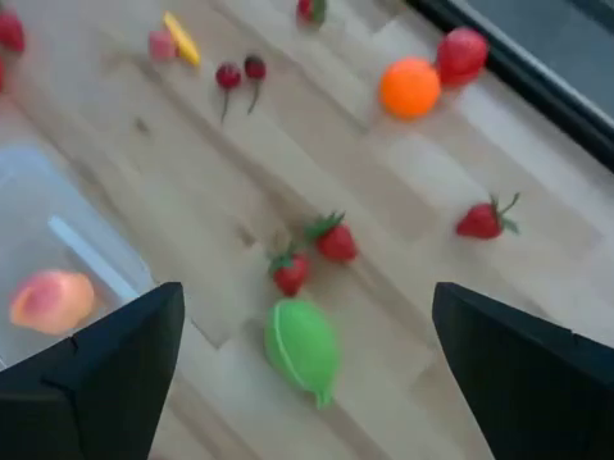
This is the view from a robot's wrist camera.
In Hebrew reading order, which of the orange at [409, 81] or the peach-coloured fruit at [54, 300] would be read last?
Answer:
The peach-coloured fruit.
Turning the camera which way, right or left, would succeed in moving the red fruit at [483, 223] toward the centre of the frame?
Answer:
Right.
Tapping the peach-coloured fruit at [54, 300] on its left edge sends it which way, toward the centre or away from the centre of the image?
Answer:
Toward the centre.
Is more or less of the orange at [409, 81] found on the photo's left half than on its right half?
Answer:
Less.
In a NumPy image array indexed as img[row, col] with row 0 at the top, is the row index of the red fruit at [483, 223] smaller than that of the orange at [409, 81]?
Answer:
No.
